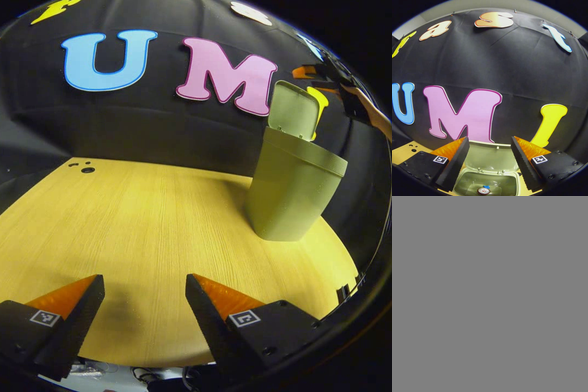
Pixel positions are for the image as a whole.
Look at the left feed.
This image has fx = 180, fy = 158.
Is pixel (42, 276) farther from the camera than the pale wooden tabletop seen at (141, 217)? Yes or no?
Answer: No
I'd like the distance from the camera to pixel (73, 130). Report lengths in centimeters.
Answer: 49.8
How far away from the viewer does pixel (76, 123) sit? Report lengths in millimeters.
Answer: 481
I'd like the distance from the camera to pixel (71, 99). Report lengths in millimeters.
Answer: 409
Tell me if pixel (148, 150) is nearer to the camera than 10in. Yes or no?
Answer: No
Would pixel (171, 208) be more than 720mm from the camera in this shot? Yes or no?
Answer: No
